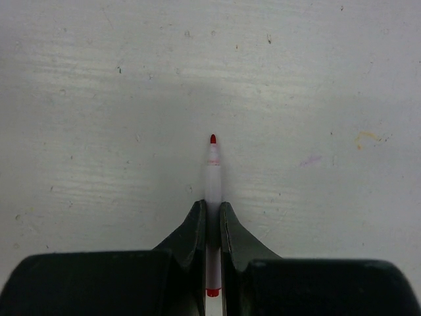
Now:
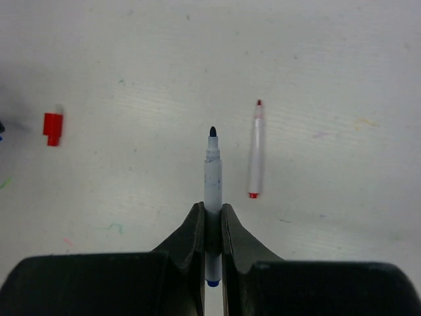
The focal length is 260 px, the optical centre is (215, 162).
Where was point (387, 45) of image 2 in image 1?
[400, 16]
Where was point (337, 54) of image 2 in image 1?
[330, 34]
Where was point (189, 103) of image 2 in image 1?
[96, 129]
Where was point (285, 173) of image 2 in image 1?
[265, 220]
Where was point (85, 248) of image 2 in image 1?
out of view
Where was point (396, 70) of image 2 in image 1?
[411, 57]
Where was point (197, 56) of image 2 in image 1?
[97, 43]
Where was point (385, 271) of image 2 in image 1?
on the gripper
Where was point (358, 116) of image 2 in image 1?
[360, 128]
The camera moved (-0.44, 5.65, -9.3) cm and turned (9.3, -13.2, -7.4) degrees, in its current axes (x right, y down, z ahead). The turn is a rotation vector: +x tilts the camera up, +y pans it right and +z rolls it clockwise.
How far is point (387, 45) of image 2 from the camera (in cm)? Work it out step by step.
Same point in image 1: (400, 16)
Lens distortion: small
Without the rotation = (400, 16) rotated by (-9.3, 13.2, 7.4) degrees = (508, 73)
Shift in x = 508 − 387 = 121 px
Pixels from centre = 508 − 215 = 293 px
Depth = (focal length × move right − pixels from centre × move ahead) / shift = (260 × (-0.44) − 293 × (-9.3)) / 121 = (-114.4 − (-2724.9)) / 121 = 2610.5 / 121 = 21.6 cm
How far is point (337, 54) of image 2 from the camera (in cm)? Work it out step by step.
Same point in image 1: (330, 34)
Lens distortion: small
Without the rotation = (330, 34) rotated by (-9.3, 13.2, 7.4) degrees = (416, 89)
Shift in x = 416 − 337 = 79 px
Pixels from centre = 416 − 215 = 201 px
Depth = (focal length × move right − pixels from centre × move ahead) / shift = (260 × (-0.44) − 201 × (-9.3)) / 79 = (-114.4 − (-1869.3)) / 79 = 1754.9 / 79 = 22.2 cm
